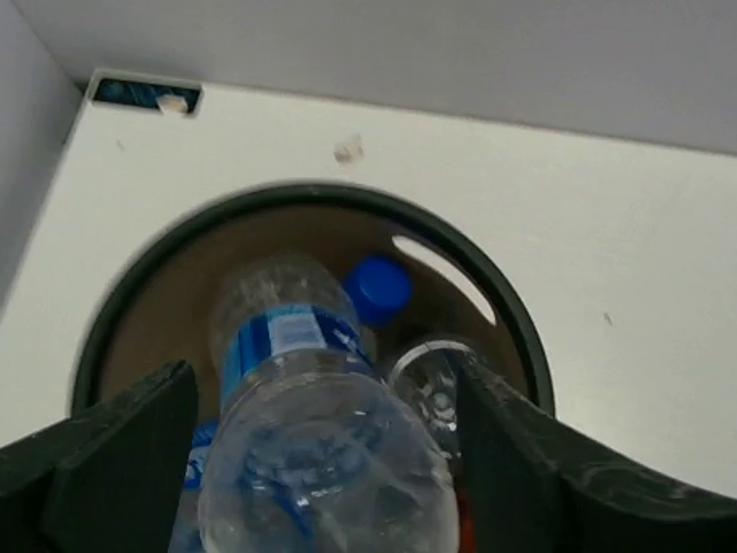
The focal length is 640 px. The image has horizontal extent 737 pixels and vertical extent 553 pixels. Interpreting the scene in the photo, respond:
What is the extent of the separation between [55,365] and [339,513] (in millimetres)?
458

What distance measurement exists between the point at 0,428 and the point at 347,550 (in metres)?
0.478

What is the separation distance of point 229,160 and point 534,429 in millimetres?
517

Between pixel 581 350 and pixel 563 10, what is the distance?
25.1cm

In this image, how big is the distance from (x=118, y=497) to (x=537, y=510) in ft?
0.199

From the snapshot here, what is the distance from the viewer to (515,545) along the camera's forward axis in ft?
0.294

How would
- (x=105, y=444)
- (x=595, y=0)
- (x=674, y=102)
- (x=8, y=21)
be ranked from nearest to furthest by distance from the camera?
(x=105, y=444)
(x=595, y=0)
(x=674, y=102)
(x=8, y=21)

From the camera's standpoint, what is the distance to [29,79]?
1.918ft

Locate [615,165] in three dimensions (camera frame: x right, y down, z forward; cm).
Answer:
(21.4, -9.6, 55.8)

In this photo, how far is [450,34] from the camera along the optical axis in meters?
0.493

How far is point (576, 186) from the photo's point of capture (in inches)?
21.77

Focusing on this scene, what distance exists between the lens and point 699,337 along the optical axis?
19.77 inches

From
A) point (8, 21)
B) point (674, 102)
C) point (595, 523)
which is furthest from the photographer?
point (8, 21)

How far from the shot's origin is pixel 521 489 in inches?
3.43

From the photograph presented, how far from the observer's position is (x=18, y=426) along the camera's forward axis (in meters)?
0.499

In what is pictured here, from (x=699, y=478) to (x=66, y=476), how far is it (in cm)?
49.4

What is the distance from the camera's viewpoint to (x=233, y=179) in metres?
0.570

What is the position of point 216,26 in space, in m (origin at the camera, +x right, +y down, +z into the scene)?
(-0.127, -0.209, 0.533)

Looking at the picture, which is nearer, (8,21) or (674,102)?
(674,102)

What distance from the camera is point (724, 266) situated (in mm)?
522

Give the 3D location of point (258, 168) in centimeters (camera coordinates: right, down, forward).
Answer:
(-9.9, -9.7, 57.2)

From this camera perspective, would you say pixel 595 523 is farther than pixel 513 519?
No

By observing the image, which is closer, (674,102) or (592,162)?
(674,102)
